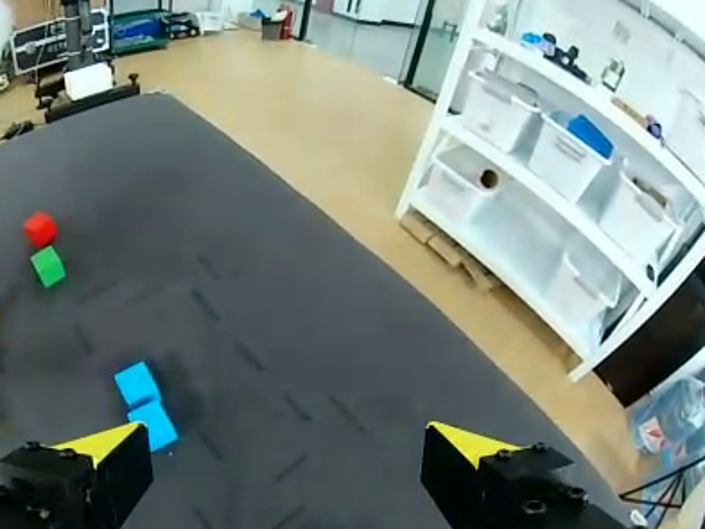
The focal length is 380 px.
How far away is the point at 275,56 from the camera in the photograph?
3.077m

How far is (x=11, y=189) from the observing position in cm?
40.8

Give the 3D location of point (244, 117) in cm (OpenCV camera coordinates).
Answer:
(-62.8, -91.0, 212.9)

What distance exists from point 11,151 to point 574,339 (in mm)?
1828

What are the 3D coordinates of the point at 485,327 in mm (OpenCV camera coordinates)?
(541, 243, 1456)

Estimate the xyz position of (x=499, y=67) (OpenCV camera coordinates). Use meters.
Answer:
(0.718, -0.934, 1.527)

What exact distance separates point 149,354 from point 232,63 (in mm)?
3119

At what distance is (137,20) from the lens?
2.243 metres

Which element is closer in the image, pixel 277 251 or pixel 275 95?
pixel 277 251

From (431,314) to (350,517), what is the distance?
24.9 centimetres

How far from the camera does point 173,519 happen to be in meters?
0.223

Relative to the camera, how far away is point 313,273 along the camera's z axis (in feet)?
1.443

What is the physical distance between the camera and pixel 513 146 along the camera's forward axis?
1298 mm

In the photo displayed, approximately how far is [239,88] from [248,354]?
2.548 m

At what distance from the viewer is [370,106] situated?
2668mm

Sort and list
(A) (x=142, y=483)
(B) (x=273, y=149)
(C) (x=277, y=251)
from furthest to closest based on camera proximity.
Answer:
1. (B) (x=273, y=149)
2. (C) (x=277, y=251)
3. (A) (x=142, y=483)

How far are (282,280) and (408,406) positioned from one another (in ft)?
0.633

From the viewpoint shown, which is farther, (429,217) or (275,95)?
(275,95)

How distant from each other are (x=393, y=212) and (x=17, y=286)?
163.6cm

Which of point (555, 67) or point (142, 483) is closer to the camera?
point (142, 483)

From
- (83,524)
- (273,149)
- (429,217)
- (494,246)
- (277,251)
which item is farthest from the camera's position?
(273,149)

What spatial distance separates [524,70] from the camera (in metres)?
1.457

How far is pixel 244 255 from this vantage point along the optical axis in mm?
432
